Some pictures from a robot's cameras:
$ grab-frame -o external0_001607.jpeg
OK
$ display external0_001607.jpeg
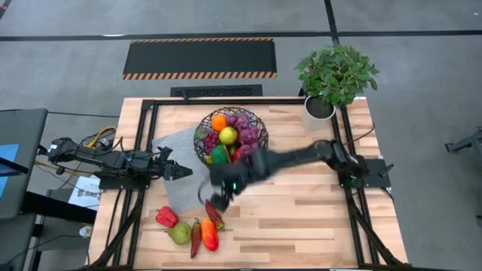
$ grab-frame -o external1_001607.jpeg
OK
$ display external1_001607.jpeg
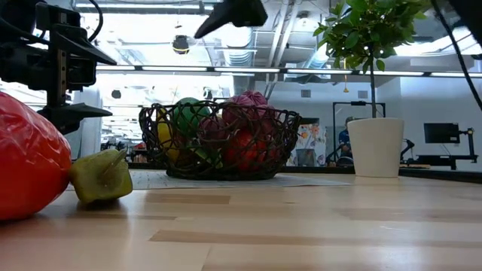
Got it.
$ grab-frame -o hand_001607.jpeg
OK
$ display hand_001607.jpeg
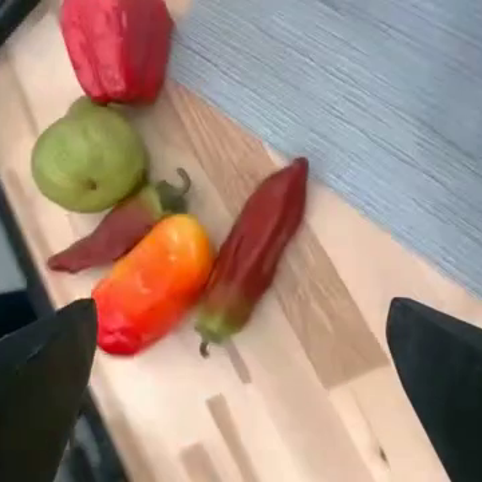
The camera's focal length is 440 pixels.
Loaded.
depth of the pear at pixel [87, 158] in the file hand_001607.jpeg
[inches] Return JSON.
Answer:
{"answer_in": 12.1}
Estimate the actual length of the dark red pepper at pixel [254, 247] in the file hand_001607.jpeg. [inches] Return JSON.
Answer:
{"answer_in": 6.0}
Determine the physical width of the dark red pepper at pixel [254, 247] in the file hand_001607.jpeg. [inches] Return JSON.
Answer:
{"answer_in": 1.5}
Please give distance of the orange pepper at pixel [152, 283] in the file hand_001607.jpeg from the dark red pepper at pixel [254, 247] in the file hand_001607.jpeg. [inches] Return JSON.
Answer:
{"answer_in": 2.8}
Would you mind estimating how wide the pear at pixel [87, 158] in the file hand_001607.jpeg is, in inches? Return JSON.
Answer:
{"answer_in": 3.2}
